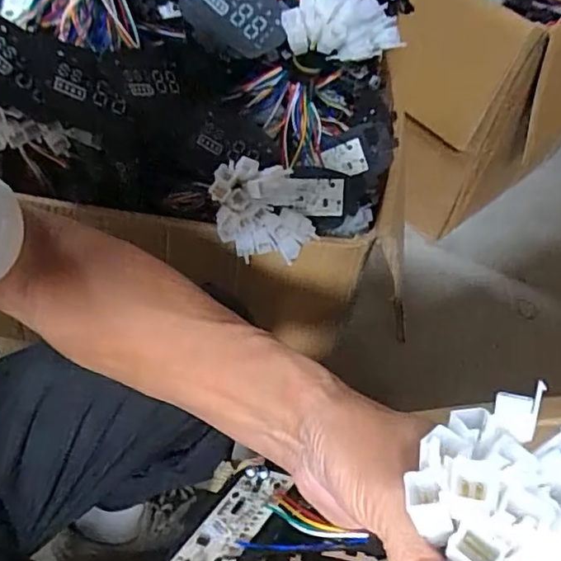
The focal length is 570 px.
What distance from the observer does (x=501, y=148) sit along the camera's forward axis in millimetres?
960

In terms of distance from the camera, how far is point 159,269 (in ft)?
1.22

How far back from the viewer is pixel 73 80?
50.0 centimetres

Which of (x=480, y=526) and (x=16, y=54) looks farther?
(x=16, y=54)

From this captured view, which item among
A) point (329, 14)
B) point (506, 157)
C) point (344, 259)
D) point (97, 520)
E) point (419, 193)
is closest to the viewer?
point (329, 14)

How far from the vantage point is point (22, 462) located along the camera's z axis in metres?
0.46

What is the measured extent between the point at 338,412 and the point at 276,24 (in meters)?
0.40

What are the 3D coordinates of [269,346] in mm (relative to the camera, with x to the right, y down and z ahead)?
(-6, 37, 322)

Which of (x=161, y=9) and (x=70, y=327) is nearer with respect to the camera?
(x=70, y=327)

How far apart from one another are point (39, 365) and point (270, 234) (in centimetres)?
23.5

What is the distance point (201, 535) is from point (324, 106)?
0.47 m

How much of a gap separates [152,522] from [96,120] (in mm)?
488

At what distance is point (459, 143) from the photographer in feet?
3.24

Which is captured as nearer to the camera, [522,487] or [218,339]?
[522,487]

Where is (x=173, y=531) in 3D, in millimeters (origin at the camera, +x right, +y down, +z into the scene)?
(-134, 315, 719)

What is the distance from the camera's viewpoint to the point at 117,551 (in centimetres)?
71.6

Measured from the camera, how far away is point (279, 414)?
0.30 metres

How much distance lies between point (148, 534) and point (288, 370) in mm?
509

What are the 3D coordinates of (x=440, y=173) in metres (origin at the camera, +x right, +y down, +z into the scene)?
(0.297, -0.198, 1.058)

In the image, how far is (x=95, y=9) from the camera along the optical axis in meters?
0.56

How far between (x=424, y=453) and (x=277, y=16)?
446 millimetres

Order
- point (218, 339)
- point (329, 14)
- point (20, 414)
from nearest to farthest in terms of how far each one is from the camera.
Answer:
point (218, 339) → point (20, 414) → point (329, 14)

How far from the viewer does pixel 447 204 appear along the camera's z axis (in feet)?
3.61
